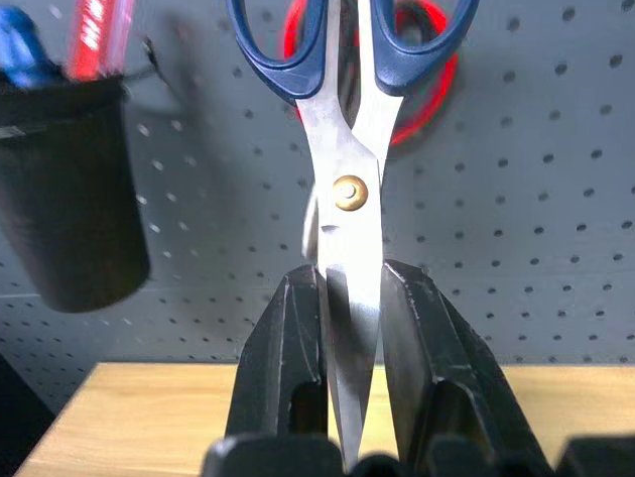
> Given the point at (500, 389) and the point at (429, 280), return the one closer to the camera. Reply in plain English.
I'd say the point at (500, 389).
> Camera distance of the scissors at (349, 191)? Measure in cm. No need to be exact. Reply in plain English.
It's 10 cm away.
> depth of the point at (394, 270)
Measure in cm. No need to be exact. Reply in plain English.
Approximately 9 cm.
> Estimate the distance between the camera and the point at (52, 350). Measure in cm. No need to be exact. Reply in plain English.
It's about 40 cm away.
